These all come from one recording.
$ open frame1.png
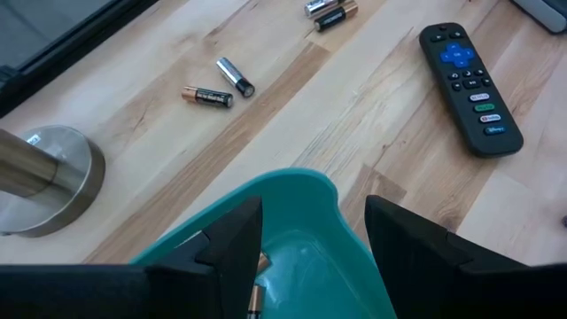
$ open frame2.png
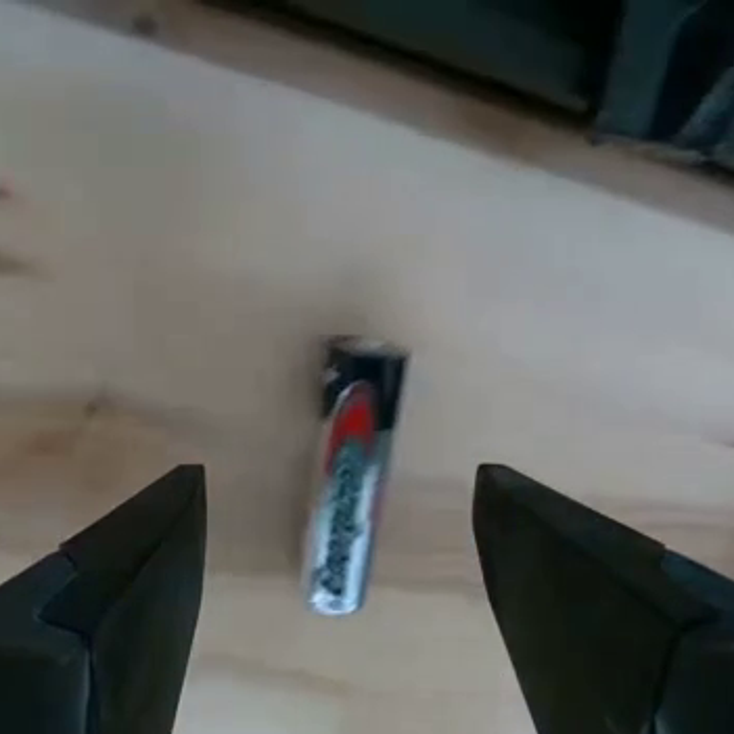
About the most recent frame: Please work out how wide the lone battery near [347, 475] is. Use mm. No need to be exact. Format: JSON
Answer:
{"answer_mm": 11}
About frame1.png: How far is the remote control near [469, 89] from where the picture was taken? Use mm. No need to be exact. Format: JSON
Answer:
{"answer_mm": 238}
